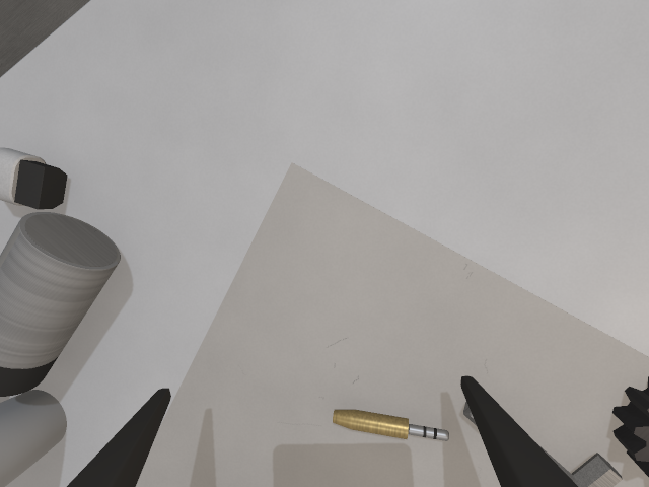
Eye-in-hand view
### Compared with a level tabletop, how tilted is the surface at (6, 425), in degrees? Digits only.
87

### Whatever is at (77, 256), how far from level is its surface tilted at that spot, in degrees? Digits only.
90

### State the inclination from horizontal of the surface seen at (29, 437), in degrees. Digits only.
87

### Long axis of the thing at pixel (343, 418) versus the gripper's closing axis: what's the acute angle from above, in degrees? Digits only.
7

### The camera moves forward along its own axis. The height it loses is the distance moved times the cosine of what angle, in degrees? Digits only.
12

